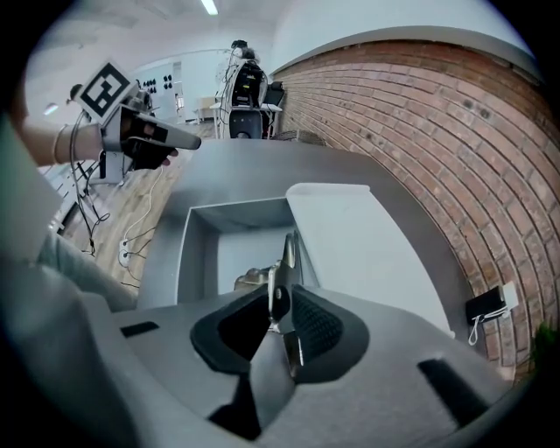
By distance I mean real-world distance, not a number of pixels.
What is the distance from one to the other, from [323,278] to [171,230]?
0.744ft

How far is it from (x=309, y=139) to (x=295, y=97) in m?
1.169

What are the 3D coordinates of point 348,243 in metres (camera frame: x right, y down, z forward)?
(0.067, 0.024, 0.122)

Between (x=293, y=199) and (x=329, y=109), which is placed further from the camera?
(x=329, y=109)

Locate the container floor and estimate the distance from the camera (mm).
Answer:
[236, 250], 169 mm

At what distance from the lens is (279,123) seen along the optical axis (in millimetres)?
2254

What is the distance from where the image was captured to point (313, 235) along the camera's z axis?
0.123 m

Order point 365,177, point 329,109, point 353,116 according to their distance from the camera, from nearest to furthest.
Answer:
point 365,177, point 353,116, point 329,109

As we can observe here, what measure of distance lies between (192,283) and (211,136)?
2.906 meters

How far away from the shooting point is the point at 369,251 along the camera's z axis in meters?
0.119

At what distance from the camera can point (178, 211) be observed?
0.202 meters

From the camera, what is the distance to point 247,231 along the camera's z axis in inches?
7.43

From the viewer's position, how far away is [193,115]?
2.650m

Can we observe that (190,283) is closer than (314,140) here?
Yes

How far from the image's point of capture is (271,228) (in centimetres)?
19.6

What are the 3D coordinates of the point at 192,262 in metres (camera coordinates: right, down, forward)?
(-0.097, 0.047, 0.125)

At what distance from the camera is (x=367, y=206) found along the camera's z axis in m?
0.163

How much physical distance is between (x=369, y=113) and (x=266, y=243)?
0.894 m
